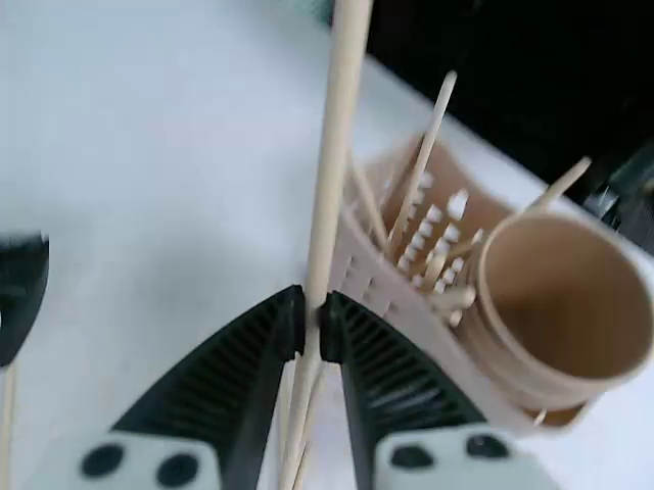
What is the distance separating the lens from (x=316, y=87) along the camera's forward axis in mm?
460

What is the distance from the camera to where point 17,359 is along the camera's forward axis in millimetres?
309

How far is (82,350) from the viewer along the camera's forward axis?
319 mm

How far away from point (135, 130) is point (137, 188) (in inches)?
2.38

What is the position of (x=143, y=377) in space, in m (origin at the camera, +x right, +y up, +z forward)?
(-0.132, -0.090, 0.317)

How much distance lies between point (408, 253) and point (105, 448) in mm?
292

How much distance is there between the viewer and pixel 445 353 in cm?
20.6

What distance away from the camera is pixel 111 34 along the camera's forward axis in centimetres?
44.7

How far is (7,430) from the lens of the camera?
0.949ft

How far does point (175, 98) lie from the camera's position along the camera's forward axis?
1.401ft

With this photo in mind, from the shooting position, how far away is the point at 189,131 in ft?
1.36

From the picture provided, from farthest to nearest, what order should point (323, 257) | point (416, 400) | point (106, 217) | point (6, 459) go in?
1. point (106, 217)
2. point (6, 459)
3. point (323, 257)
4. point (416, 400)

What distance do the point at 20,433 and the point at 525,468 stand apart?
1.073ft

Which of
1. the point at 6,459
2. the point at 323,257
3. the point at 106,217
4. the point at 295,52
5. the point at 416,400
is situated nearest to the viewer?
the point at 416,400

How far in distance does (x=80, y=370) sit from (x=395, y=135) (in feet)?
1.08

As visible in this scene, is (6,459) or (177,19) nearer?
(6,459)

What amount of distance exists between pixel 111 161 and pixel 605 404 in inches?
17.54

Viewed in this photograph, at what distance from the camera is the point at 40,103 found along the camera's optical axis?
0.40 metres

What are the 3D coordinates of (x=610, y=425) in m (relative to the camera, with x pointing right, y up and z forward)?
(0.211, -0.139, 0.356)

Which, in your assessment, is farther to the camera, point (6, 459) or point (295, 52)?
point (295, 52)

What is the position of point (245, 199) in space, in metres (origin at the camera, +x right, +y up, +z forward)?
(-0.077, 0.039, 0.393)

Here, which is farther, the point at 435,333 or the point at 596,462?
the point at 596,462

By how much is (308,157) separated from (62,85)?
8.96 inches
